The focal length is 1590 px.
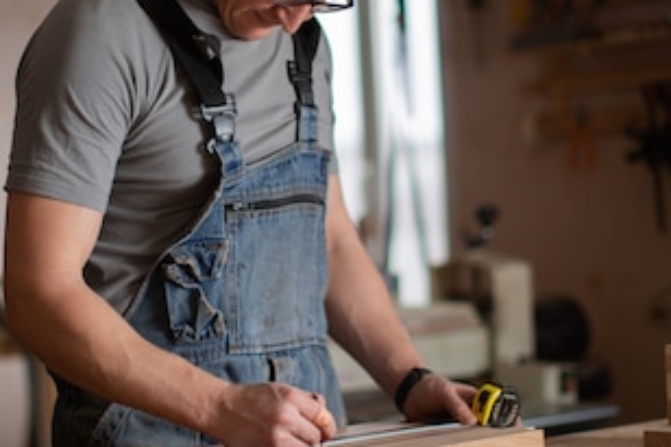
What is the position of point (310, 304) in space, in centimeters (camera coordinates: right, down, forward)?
(-4, 12, 240)

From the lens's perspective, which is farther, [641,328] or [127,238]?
[641,328]

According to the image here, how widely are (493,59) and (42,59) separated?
3.73 m

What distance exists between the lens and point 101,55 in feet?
6.93

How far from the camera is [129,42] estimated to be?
2.15 meters

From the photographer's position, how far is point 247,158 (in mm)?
2276

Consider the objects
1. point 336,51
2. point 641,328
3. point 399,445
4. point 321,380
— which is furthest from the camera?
point 336,51

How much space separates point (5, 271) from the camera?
2082 mm

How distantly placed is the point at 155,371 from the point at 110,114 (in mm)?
353

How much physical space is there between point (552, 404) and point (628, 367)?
4.17 feet

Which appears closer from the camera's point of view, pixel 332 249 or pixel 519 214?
pixel 332 249

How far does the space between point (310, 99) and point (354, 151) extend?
13.9 ft

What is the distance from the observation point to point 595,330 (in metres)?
5.44

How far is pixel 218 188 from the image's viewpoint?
221 centimetres

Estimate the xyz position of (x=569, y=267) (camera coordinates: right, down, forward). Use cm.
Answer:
(80, 15, 547)

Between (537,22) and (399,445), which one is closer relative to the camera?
(399,445)

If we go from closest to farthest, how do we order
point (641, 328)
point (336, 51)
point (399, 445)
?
point (399, 445) < point (641, 328) < point (336, 51)

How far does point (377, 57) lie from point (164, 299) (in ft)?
14.0

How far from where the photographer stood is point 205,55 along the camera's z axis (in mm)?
2231

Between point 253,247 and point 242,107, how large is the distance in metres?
0.21

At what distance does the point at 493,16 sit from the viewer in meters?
5.67

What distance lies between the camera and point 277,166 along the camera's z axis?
2.31m

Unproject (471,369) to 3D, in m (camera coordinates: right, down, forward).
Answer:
(0.35, 0.38, 4.11)
